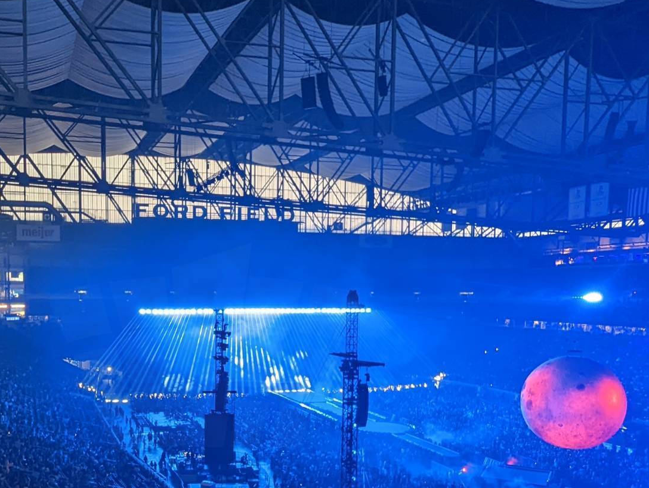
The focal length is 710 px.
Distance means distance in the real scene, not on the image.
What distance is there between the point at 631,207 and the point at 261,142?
1649 centimetres

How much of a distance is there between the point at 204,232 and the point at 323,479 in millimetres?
8461

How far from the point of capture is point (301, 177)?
30.7 metres

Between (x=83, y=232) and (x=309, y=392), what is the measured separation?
60.8 feet

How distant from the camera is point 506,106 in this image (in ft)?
66.6

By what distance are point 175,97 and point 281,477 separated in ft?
37.3

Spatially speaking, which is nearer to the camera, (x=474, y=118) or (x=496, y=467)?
(x=474, y=118)

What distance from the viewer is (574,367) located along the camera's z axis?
14380mm

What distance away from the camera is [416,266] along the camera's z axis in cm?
2150

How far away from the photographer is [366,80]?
685 inches

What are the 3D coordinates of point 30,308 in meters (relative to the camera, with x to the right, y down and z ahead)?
(-12.57, 2.70, 28.57)

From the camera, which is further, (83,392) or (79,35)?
(83,392)

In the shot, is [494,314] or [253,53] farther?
[494,314]

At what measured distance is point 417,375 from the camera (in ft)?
106

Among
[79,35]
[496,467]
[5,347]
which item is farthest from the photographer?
[5,347]

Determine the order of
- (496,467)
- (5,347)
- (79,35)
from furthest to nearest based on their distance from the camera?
(5,347), (496,467), (79,35)

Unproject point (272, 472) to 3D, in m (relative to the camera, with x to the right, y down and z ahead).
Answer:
(-1.66, 7.37, 22.01)

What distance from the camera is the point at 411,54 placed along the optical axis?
12.1 m

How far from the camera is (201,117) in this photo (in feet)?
41.0

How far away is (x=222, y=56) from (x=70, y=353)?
60.1 feet

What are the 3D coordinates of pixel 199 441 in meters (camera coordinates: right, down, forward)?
(-4.43, 7.00, 24.06)

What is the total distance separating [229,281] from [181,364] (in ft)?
54.7

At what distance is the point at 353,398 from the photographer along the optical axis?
19.5m
